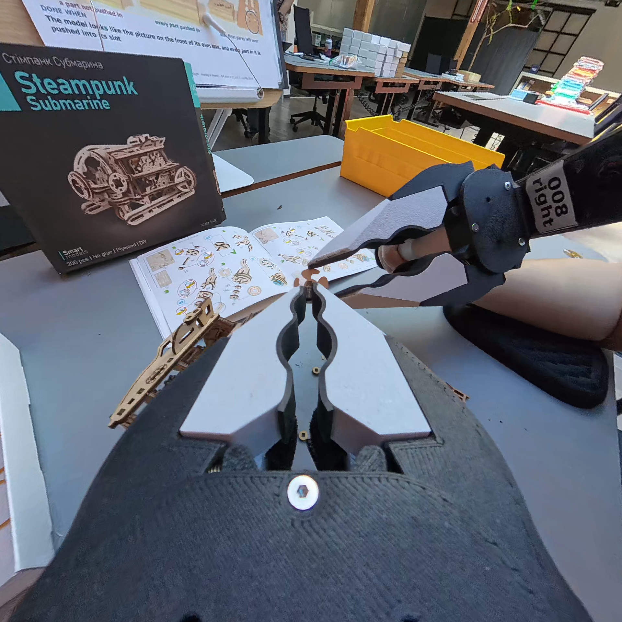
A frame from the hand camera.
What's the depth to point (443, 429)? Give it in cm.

6.5cm.

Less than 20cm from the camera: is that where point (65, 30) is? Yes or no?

No.

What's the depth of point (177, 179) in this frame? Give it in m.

0.306m.

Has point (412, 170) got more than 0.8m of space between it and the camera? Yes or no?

No.

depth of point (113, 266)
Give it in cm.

29.6cm.

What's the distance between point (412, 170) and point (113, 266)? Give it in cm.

50.3cm.

